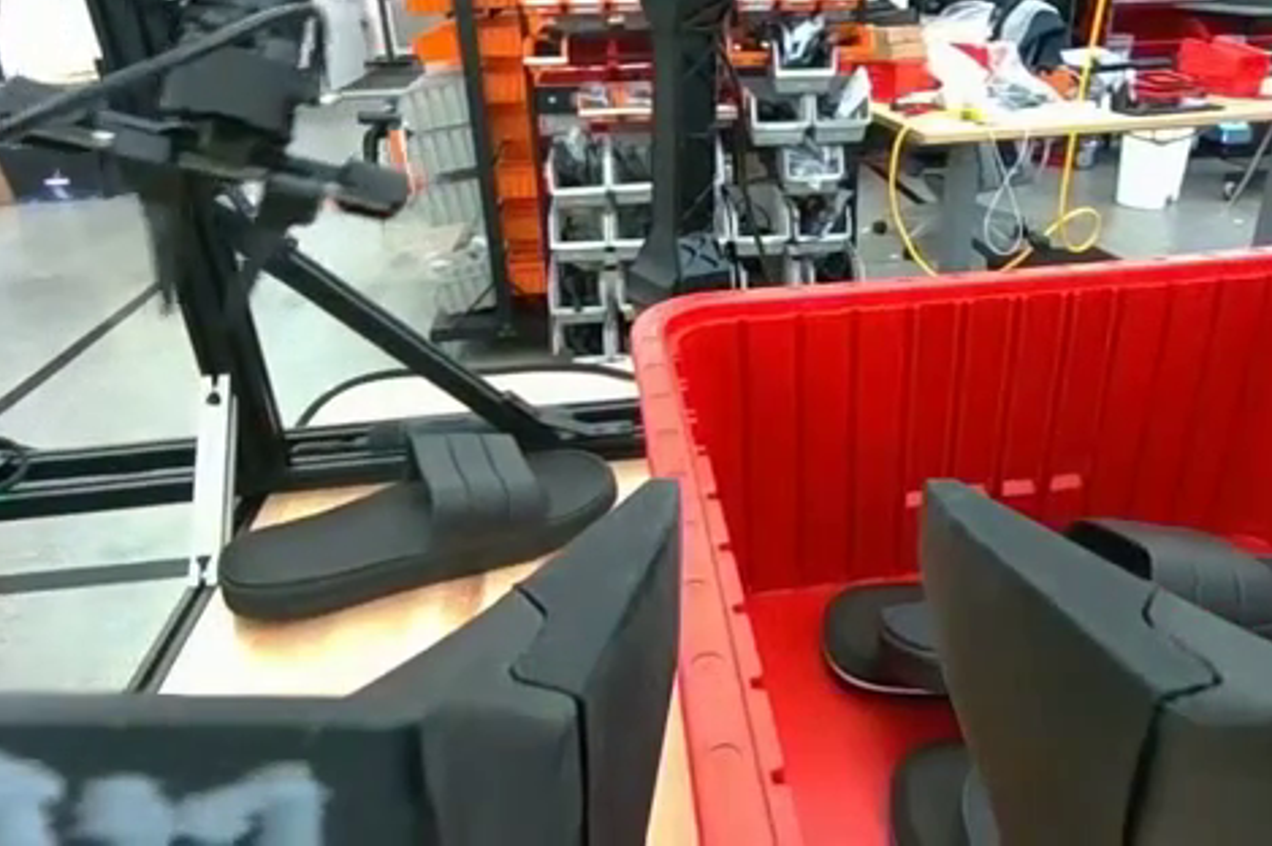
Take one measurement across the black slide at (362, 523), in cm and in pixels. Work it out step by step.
Real size ≈ 26.1 cm
Endpoints: (220, 561), (603, 461)
Size in the image = √((603 - 220)² + (561 - 461)²) = 396 px
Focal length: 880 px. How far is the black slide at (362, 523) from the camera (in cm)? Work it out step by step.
Distance from the camera = focal length · real size / size in the image = 880 · 26.1 / 396 = 58.0 cm
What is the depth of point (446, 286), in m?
2.970
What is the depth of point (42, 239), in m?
3.996
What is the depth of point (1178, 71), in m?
2.605
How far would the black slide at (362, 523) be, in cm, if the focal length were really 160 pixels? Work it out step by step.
Distance from the camera = focal length · real size / size in the image = 160 · 26.1 / 396 = 10.5 cm
